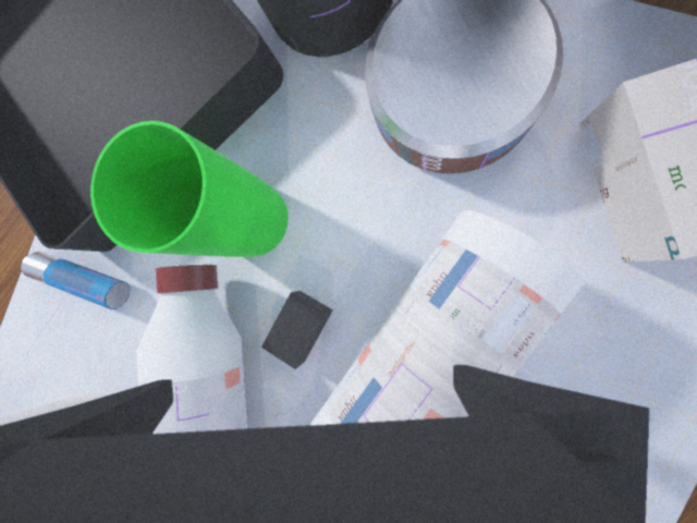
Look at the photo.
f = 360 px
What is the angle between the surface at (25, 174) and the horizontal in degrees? 90
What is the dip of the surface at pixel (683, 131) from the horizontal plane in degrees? 0
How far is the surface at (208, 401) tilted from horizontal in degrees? 49
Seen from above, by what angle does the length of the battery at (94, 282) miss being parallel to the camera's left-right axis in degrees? 17
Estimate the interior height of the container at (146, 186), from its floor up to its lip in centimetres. 8
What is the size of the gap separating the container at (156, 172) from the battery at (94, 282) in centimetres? 7
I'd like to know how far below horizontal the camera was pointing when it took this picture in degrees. 78
